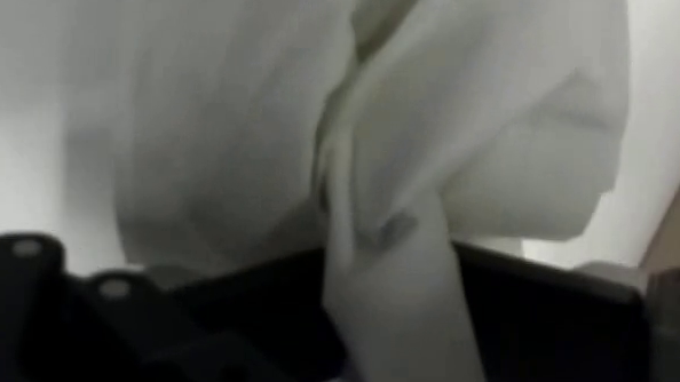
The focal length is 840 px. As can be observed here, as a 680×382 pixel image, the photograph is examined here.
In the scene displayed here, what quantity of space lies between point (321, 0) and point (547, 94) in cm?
3.9

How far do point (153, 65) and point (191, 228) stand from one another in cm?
2.8

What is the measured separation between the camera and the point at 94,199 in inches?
7.97

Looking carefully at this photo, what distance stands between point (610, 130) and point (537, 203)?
1.7 cm

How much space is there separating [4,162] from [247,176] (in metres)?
0.09

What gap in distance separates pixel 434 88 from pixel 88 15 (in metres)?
0.10

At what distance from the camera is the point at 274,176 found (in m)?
0.13

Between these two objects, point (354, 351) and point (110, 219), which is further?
point (110, 219)

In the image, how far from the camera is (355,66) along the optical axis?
0.13 meters

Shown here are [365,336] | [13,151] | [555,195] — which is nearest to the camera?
[365,336]

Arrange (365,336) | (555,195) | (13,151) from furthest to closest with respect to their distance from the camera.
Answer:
(13,151) > (555,195) > (365,336)

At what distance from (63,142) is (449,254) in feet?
0.36

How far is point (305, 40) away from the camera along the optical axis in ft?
0.42

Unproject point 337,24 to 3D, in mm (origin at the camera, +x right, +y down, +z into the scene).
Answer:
(-1, -25, 128)

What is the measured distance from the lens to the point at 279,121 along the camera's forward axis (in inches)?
5.12

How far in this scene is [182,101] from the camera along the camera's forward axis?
0.13m

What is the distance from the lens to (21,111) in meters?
0.19

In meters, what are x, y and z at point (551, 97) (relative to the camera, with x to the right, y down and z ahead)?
(0.033, -0.015, 0.140)

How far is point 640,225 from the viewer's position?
0.23 metres

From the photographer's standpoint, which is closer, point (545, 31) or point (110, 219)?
point (545, 31)

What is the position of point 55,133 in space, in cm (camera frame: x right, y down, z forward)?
(-6.9, -1.4, 19.7)

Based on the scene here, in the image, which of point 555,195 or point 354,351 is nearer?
point 354,351

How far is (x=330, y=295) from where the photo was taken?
126 mm
